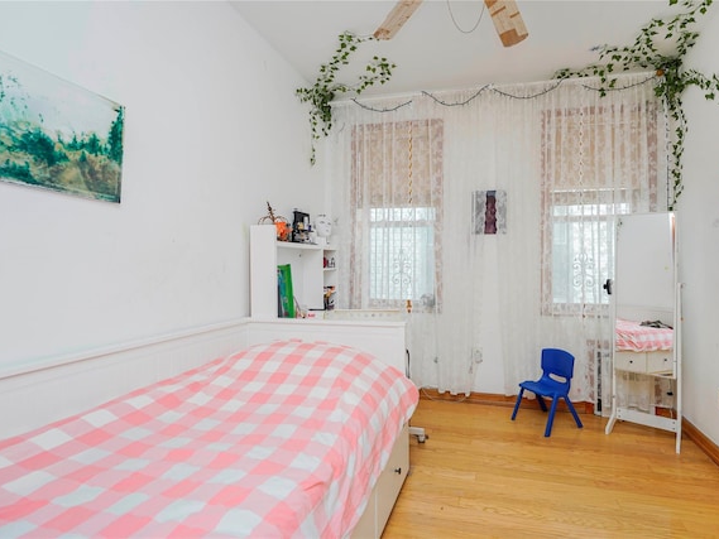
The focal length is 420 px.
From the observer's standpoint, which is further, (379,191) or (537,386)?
(379,191)

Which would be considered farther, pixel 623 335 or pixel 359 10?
pixel 623 335

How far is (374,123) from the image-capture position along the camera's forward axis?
377cm

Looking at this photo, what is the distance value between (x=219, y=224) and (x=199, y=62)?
860mm

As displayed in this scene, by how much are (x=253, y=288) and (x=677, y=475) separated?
2.72 meters

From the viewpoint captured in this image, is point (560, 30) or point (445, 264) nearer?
point (560, 30)

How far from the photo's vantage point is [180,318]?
6.97ft

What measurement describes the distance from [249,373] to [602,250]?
2.81 meters

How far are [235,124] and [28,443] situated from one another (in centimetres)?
194

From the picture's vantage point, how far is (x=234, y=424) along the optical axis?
1.48m

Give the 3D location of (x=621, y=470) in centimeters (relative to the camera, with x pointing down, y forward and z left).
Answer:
(118, 243, -154)

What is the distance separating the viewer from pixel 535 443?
110 inches

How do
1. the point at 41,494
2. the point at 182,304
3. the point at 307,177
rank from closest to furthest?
the point at 41,494
the point at 182,304
the point at 307,177

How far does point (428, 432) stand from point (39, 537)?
2.50 meters

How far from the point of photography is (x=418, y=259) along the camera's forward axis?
364 cm

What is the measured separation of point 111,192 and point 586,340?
3345 millimetres

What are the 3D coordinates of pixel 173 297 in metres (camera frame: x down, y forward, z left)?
(0.14, 2.08, 0.91)

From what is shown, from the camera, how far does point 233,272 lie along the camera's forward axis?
2.56m

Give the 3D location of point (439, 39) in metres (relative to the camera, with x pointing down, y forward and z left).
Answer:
(-1.56, 2.84, -0.54)

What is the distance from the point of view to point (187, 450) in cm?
128

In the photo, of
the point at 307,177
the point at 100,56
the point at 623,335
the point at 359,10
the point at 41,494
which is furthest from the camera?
the point at 307,177

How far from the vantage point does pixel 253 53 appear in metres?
2.78

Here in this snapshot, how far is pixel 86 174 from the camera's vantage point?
1.63m
